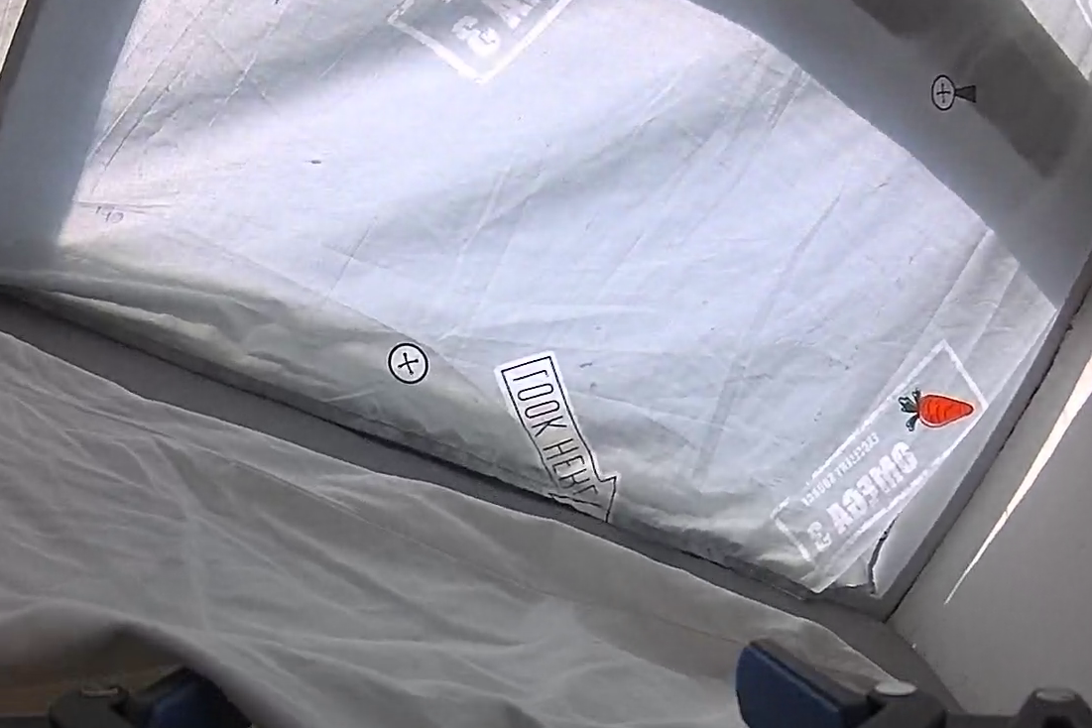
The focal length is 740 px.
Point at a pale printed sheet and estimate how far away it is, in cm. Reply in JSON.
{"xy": [589, 171], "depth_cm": 46.6}
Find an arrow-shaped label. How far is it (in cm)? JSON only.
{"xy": [553, 433], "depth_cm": 55.7}
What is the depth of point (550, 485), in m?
0.55
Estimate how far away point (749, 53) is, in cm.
42.3
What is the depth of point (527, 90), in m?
0.43
